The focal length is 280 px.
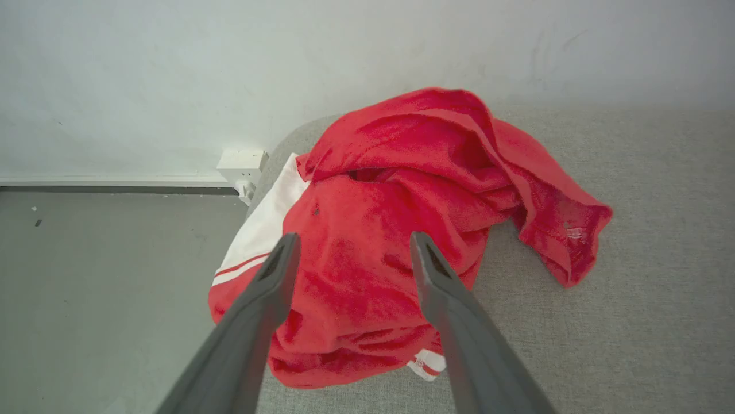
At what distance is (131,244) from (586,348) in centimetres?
96.5

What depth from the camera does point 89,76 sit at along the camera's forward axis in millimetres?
490

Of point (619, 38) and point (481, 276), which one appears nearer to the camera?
point (481, 276)

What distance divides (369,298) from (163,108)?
0.608 metres

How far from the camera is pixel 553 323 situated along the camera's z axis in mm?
176

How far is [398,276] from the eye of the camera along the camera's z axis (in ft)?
0.458

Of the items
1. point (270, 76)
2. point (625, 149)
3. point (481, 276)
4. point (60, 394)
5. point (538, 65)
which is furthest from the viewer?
point (60, 394)

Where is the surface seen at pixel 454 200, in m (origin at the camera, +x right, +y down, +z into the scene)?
(0.049, -0.001, 0.155)

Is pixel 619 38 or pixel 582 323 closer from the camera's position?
pixel 582 323

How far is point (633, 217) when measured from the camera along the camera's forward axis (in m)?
0.207

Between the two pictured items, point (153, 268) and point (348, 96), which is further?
point (153, 268)

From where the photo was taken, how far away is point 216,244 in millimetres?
709

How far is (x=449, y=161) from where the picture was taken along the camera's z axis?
0.155m

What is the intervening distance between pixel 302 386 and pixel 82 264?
0.937 meters

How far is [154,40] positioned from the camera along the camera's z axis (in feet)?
1.319

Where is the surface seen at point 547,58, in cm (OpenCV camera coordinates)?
(21.9, -17.3, 32.9)

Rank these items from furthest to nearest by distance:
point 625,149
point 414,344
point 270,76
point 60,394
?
1. point 60,394
2. point 270,76
3. point 625,149
4. point 414,344

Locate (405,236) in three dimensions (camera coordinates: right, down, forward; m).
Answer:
(0.021, 0.018, 0.149)

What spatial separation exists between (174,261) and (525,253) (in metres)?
0.787

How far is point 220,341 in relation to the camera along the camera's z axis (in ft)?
0.199

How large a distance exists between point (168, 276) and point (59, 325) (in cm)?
30.9

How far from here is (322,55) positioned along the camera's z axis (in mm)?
383

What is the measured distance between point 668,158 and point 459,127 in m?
0.230
